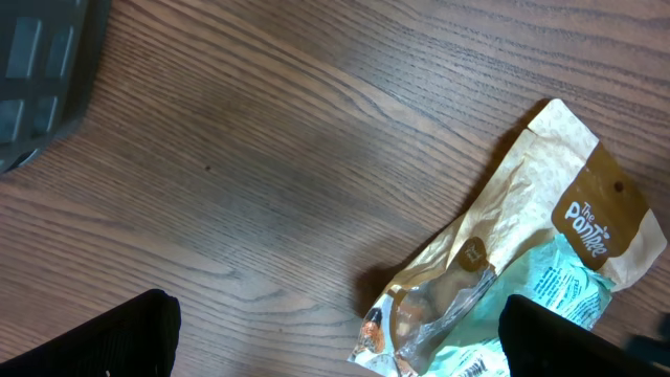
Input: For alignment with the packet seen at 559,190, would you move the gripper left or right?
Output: The answer is right.
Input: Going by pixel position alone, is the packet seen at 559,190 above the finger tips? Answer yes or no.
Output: Yes.
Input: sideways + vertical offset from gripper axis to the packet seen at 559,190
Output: You'd move 146mm right and 25mm down.
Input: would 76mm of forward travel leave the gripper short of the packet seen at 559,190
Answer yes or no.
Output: yes
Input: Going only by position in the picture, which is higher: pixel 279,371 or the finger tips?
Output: The finger tips are higher in the picture.
